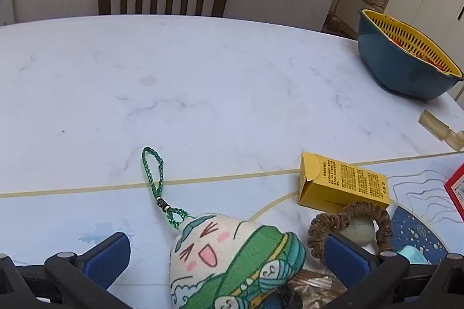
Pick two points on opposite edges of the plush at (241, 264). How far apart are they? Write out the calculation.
True size: about 7.3 cm
Edges: (169, 262), (302, 267)
Apparent size = sqrt((302 - 169)^2 + (267 - 262)^2) = 133 px
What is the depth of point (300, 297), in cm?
15.8
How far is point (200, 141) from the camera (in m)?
0.263
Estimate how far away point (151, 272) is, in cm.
18.1
